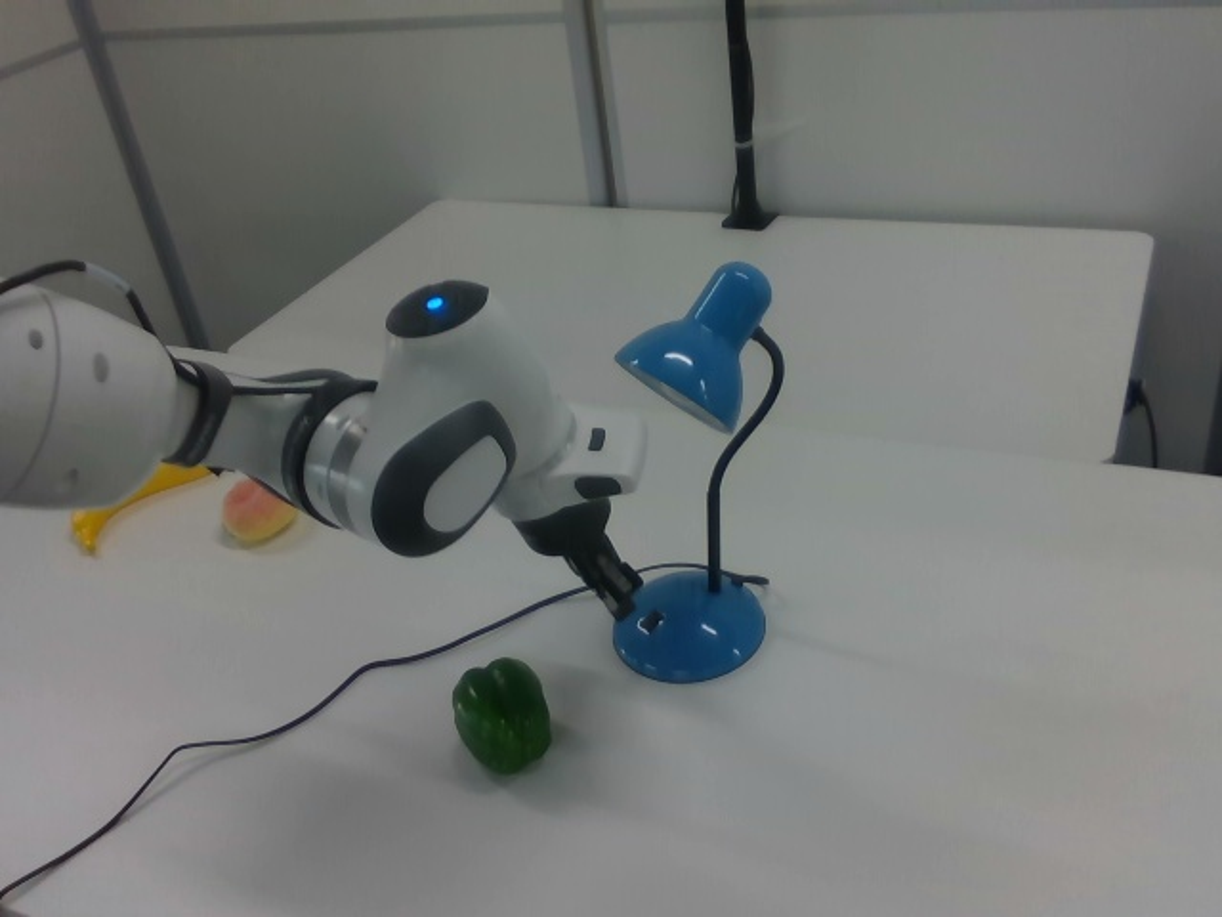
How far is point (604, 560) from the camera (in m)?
0.90
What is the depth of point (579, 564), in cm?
91.1
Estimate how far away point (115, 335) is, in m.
0.56
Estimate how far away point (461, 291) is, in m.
0.75
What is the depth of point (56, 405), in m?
0.54
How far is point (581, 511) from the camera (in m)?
0.86
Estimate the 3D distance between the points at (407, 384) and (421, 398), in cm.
1.2
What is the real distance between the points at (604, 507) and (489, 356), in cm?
18.8
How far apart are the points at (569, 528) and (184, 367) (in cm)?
29.7
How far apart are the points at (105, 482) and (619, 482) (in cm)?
35.4
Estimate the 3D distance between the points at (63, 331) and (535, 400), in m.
0.32
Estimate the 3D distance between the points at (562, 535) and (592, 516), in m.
0.03
